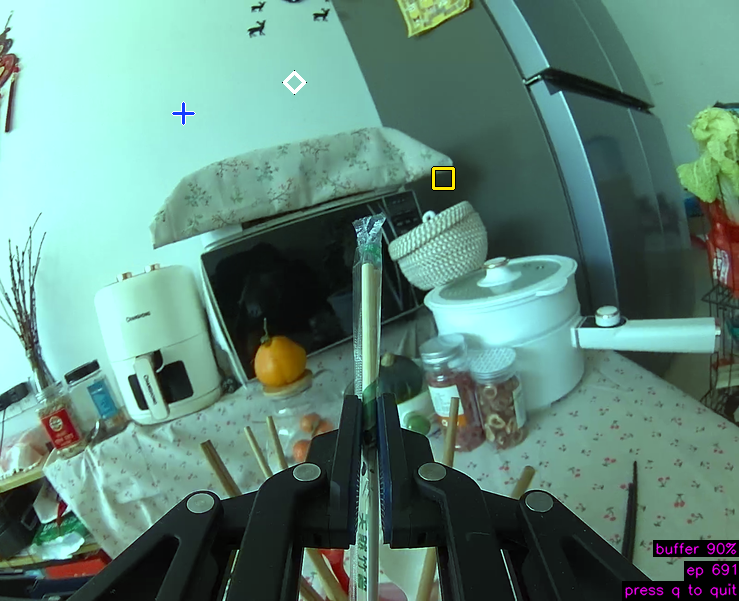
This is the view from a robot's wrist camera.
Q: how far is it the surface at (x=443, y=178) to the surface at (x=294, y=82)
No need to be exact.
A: Around 576 mm.
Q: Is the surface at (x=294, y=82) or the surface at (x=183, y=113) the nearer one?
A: Looks like the surface at (x=183, y=113).
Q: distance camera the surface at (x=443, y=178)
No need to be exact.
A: I'd say 841 mm.
